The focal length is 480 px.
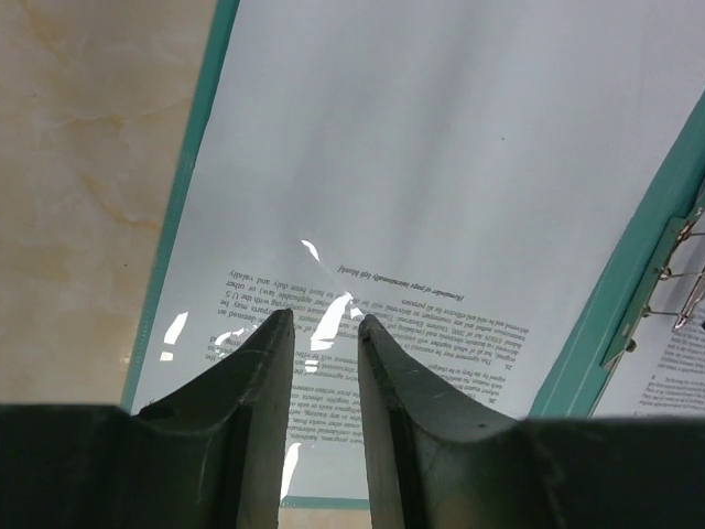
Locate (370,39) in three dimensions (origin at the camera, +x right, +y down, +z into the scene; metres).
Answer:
(0.007, -0.089, 0.188)

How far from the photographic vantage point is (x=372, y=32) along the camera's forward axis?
18.8 centimetres

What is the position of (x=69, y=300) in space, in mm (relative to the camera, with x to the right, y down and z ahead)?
(-109, 14, 175)

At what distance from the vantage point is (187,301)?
19.2 centimetres

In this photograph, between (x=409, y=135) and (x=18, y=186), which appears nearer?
(x=18, y=186)

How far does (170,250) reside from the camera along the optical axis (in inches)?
7.23

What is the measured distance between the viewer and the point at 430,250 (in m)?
0.228

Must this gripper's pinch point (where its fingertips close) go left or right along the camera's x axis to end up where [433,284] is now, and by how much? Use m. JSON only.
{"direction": "right", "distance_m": 0.049}

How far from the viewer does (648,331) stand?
0.300 m

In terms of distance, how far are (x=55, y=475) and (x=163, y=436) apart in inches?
0.43

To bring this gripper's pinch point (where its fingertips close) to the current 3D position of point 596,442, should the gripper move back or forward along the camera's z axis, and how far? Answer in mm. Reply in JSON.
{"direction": "back", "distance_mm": 116}

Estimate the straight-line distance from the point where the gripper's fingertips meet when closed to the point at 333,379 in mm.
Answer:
89

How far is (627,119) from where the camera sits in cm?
24.6

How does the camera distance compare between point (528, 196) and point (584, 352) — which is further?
point (584, 352)

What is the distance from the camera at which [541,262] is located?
0.833 ft

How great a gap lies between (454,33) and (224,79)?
0.098 metres

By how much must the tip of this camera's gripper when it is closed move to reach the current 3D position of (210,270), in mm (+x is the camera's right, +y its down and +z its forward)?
(-48, -17, 43)

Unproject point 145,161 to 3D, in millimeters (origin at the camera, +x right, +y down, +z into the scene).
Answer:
(-76, -38, 171)

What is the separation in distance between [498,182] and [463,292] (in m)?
0.056

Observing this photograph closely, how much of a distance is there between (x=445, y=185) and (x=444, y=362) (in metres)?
0.092

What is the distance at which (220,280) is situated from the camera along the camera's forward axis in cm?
19.5

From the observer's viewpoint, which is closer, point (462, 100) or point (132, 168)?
point (132, 168)

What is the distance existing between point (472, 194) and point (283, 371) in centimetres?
14.5

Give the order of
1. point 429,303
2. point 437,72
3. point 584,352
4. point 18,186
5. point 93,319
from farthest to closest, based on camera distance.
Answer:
1. point 584,352
2. point 429,303
3. point 437,72
4. point 93,319
5. point 18,186

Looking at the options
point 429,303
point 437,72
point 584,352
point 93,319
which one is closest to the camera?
point 93,319

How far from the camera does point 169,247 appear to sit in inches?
7.21

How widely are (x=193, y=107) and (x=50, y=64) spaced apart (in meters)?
0.048
